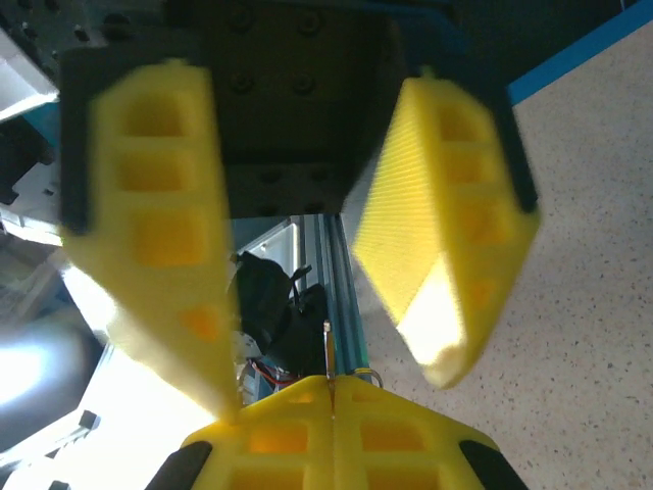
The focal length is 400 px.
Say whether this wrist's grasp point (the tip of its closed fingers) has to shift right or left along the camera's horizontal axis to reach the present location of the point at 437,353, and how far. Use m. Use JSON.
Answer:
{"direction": "right", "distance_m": 0.021}

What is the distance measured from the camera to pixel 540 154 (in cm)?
46.9

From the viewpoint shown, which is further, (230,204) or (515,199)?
(230,204)

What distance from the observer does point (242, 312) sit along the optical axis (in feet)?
1.25

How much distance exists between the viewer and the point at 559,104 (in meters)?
0.50

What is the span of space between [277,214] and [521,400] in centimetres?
27.6

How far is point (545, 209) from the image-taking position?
1.360ft

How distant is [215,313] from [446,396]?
1.099 feet

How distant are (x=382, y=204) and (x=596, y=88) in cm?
52.2

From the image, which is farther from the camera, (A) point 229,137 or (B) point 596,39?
(B) point 596,39

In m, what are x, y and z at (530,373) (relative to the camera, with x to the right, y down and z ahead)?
(0.164, 0.100, 0.321)

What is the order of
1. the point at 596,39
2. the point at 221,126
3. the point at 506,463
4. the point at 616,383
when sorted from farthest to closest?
the point at 596,39 → the point at 616,383 → the point at 221,126 → the point at 506,463

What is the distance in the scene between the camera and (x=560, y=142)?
462mm

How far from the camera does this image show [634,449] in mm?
254

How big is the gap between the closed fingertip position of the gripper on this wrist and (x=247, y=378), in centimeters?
45.6

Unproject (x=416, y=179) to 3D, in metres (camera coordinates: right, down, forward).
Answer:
(0.019, -0.015, 0.086)

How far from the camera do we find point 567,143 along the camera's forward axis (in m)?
0.45

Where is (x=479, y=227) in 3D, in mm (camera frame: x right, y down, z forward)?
(32, -5, 83)

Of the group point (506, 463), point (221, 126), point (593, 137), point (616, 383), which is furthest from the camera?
point (593, 137)

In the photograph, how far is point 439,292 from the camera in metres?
0.08

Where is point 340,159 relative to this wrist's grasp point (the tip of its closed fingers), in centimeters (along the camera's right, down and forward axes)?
(0.3, -6.3, 3.4)

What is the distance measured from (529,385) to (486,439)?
0.30 meters

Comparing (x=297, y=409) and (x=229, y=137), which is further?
(x=229, y=137)

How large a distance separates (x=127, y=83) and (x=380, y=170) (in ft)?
0.20

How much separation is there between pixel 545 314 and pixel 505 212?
31.0 centimetres

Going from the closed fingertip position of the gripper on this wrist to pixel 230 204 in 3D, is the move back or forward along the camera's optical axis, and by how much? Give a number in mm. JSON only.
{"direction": "forward", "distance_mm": 36}

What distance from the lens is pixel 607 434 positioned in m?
0.27
